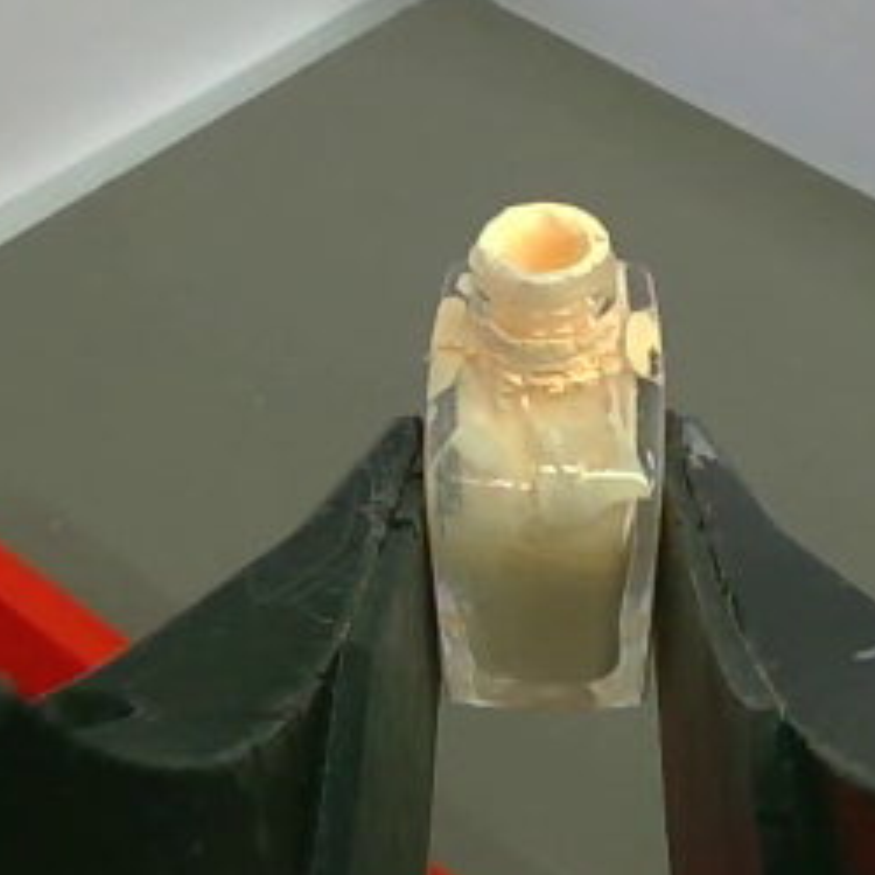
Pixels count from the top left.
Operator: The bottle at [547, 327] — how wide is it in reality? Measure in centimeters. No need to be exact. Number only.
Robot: 2
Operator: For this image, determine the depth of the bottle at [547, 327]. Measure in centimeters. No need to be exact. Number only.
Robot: 11
